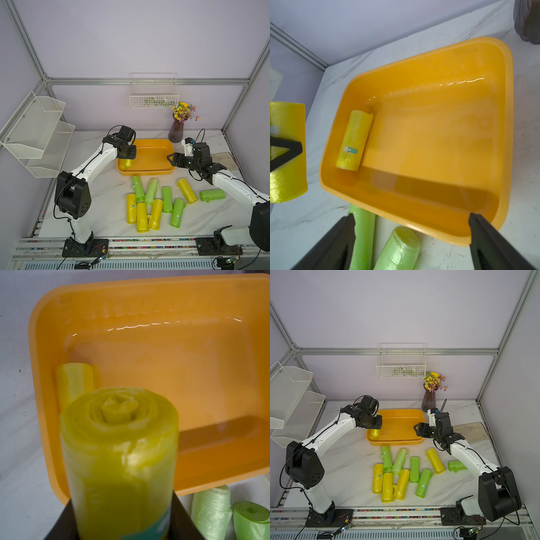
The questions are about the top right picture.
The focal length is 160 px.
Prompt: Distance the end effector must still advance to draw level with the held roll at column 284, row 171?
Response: 11.5 cm

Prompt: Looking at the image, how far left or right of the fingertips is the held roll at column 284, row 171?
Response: Left 17.6 cm

